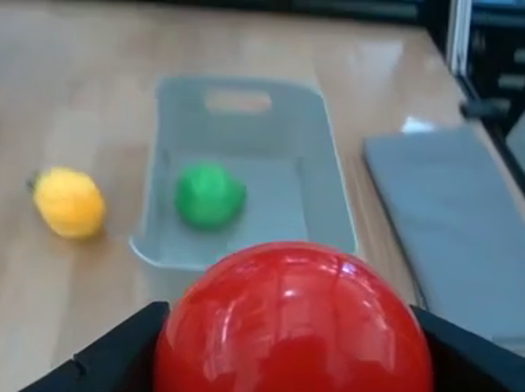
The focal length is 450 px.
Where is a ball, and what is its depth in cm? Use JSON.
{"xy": [294, 376], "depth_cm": 6.8}
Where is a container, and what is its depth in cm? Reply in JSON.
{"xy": [244, 123], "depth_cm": 40.5}
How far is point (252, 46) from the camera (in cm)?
56.1
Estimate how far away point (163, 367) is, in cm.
7.9
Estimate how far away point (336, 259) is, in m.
0.083
